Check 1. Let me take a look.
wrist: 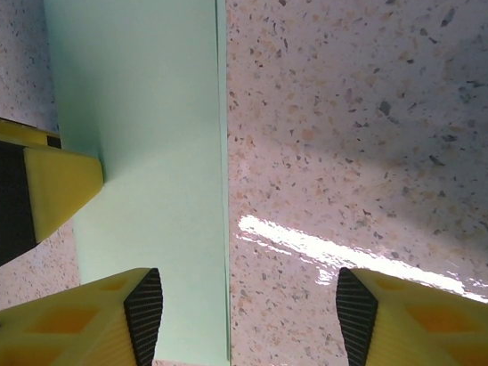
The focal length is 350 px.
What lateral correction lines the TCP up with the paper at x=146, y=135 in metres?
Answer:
left 0.049
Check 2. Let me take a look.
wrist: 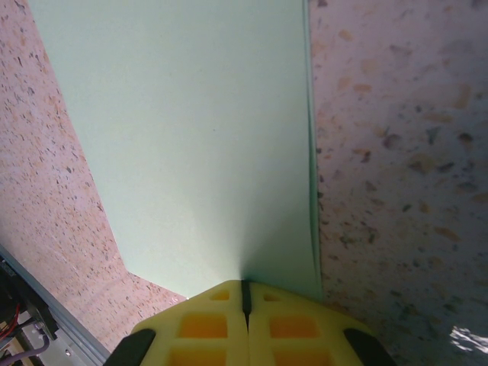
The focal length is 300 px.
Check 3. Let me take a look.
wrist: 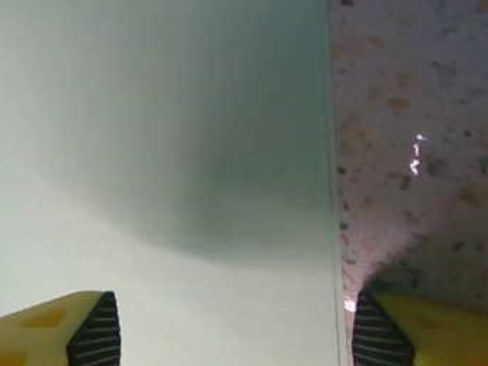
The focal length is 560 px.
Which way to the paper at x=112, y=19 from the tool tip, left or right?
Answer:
left
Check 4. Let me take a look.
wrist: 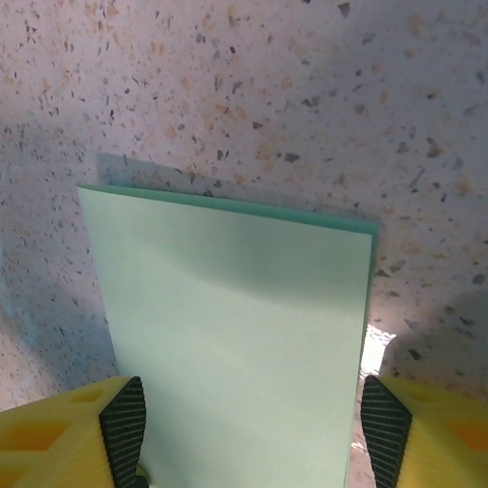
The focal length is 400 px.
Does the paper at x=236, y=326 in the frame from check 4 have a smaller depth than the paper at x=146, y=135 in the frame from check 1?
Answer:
Yes
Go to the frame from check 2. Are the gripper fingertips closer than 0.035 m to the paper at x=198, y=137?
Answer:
No
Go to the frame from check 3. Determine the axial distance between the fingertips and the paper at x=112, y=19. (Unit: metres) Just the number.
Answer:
0.020
